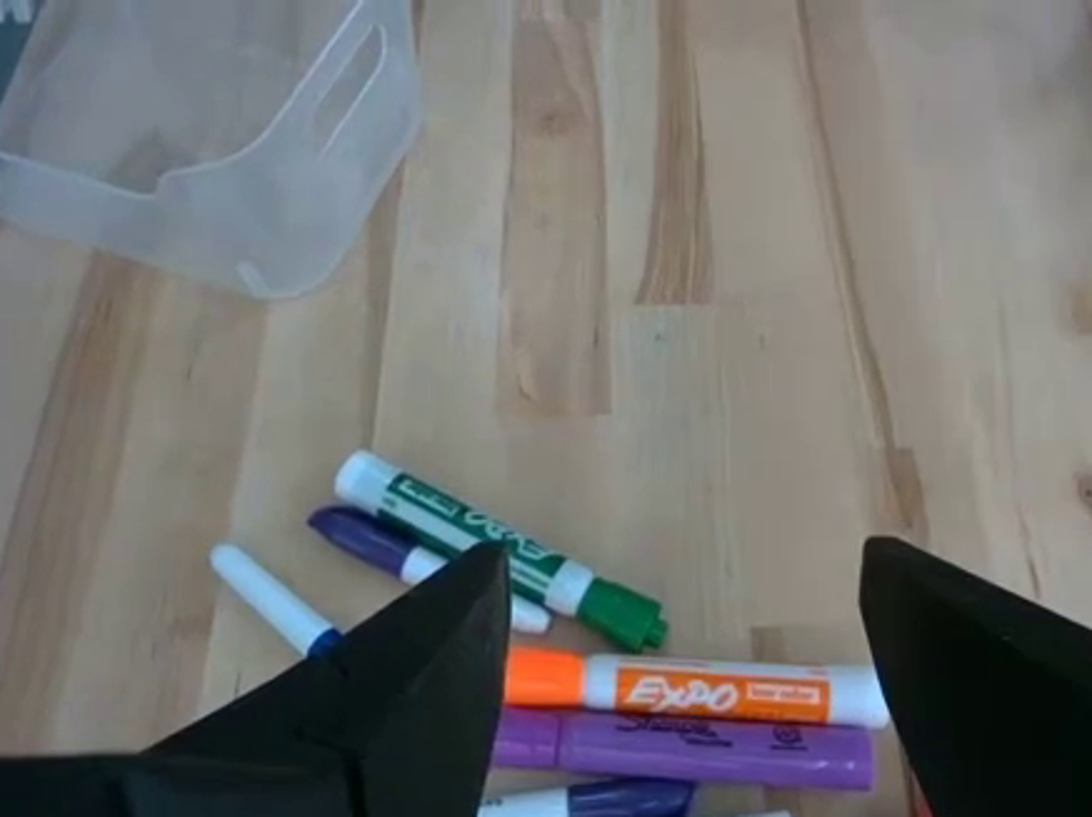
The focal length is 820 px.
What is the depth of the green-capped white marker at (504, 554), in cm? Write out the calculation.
Actual span ~ 12.1 cm
Opposite edges: (340, 470), (664, 637)
Apparent span = sqrt((664 - 340)**2 + (637 - 470)**2) = 365 px
Depth = focal length * actual span / apparent span = 820 * 12.1 / 365 = 27.2 cm
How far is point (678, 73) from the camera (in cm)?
37.9
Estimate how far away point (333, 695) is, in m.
0.065
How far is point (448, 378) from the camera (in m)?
0.307
